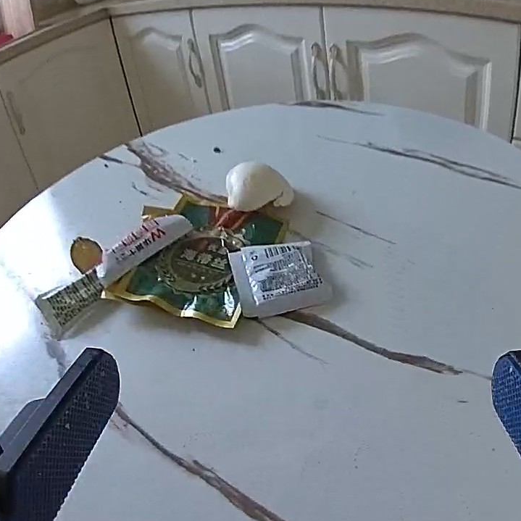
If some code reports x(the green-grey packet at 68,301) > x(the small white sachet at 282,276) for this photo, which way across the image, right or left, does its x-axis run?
left
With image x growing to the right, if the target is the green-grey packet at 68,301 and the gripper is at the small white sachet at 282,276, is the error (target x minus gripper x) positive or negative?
negative
